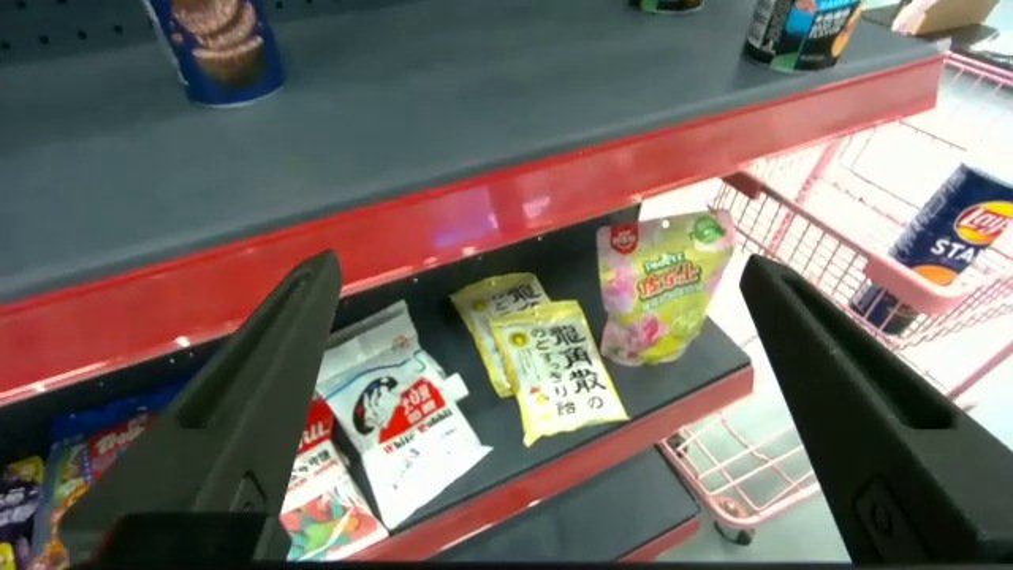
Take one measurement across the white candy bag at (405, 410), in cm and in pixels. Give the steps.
Physical size ~ 14.4 cm
Edges: (350, 438), (461, 382)
Apparent size = sqrt((461 - 350)**2 + (438 - 382)**2) = 124 px
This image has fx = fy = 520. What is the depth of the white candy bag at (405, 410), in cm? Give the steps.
Depth = focal length * physical size / apparent size = 520 * 14.4 / 124 = 60.4 cm
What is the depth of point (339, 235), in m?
0.26
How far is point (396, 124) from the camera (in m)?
0.32
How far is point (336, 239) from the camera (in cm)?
26.0
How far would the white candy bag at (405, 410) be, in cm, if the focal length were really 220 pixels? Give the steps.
Depth = focal length * physical size / apparent size = 220 * 14.4 / 124 = 25.5 cm
